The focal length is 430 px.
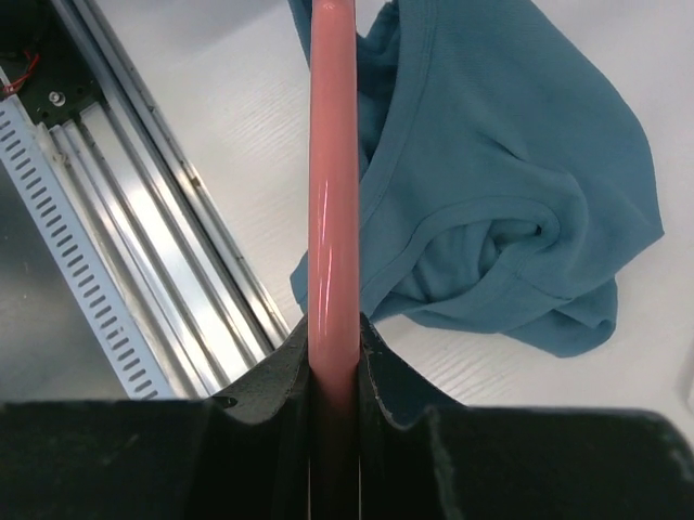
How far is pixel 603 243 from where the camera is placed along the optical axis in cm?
29.4

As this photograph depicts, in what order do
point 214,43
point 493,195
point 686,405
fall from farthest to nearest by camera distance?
point 214,43 > point 686,405 > point 493,195

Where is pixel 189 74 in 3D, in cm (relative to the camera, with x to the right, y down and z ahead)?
(-14.5, -17.4, 38.7)

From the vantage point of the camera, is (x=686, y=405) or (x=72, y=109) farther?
(x=72, y=109)

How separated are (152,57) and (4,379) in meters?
0.33

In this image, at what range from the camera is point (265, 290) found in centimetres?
37.1

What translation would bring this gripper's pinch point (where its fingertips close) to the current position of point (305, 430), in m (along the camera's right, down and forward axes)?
(-0.004, 0.012, -0.066)

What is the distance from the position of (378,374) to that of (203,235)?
1.059ft

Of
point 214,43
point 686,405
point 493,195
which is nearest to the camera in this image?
point 493,195

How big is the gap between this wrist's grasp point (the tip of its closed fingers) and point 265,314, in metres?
0.23

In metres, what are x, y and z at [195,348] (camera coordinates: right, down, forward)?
(-0.133, 0.075, 0.373)

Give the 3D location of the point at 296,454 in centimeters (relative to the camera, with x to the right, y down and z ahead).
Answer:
(-0.8, 3.0, 6.7)

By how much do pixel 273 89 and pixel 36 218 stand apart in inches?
10.00

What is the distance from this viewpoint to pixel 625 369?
333 mm

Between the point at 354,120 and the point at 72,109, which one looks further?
the point at 72,109

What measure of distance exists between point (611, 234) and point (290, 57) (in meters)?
0.30

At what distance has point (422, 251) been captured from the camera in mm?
319

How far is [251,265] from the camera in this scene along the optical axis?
373 millimetres

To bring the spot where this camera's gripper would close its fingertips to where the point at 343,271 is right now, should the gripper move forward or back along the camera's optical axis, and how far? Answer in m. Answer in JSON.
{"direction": "back", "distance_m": 0.052}

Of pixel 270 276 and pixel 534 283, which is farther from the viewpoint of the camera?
pixel 270 276

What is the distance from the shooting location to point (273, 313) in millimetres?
369

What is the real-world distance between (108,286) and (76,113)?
0.17 metres

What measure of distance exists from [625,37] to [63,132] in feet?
1.65

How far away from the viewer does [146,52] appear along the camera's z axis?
0.39m

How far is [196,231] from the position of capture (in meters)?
0.38

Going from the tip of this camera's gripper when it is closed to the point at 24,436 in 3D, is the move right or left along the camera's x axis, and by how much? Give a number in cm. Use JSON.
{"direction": "left", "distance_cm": 2.1}

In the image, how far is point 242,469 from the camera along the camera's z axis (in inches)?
1.80
